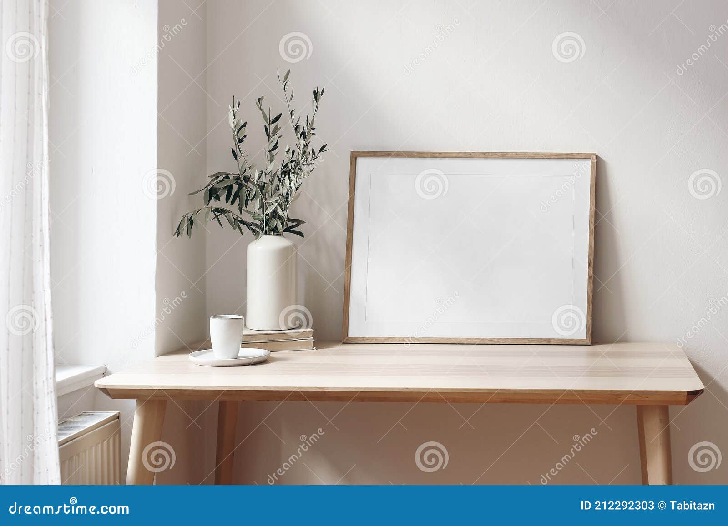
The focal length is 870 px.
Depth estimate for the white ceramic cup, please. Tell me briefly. Around 1.66 metres.
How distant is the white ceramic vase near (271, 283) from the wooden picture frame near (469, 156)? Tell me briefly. approx 0.54 metres
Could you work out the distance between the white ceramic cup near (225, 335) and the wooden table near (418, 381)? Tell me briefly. Approximately 0.39 metres.
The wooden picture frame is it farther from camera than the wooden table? Yep.
